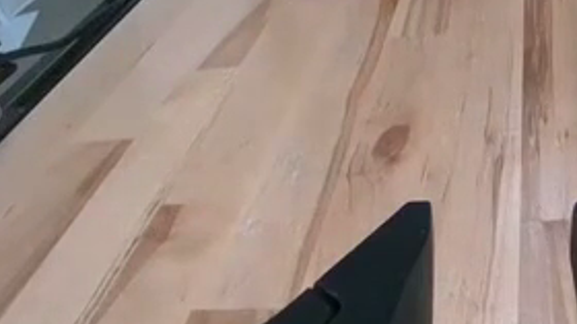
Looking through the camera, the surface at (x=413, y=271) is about 8.0 cm away.
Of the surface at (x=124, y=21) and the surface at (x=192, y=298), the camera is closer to the surface at (x=192, y=298).
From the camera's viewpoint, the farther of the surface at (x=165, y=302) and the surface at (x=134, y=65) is the surface at (x=134, y=65).
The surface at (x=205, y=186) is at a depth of 35.5 cm.
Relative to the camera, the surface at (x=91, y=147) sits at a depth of 41.7 cm.
